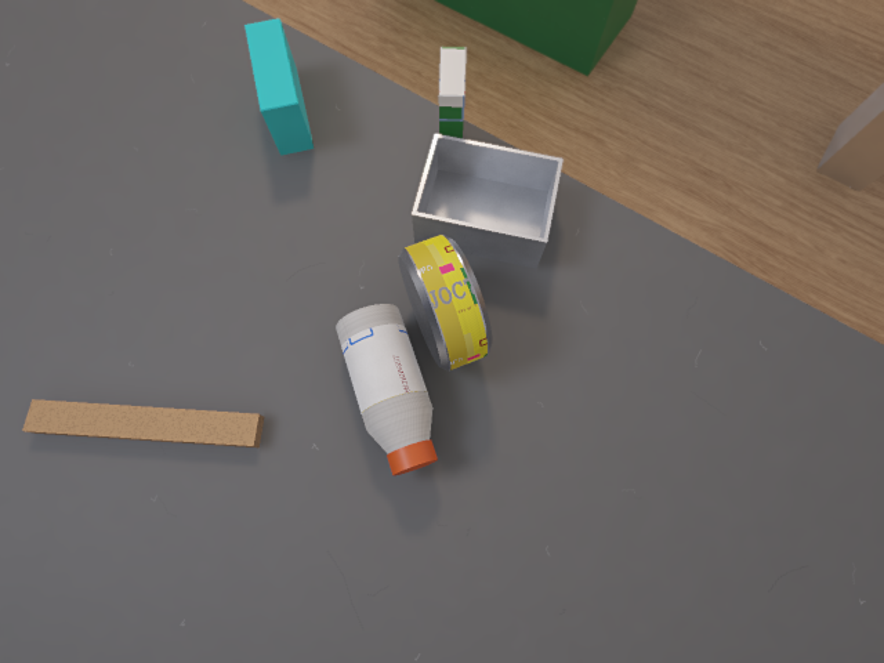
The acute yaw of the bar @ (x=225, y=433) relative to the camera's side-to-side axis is 4°.
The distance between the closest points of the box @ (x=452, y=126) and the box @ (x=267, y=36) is 10.4 cm.
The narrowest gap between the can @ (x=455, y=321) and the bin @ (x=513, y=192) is 1.8 cm.
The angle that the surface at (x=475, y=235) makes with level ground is 89°.
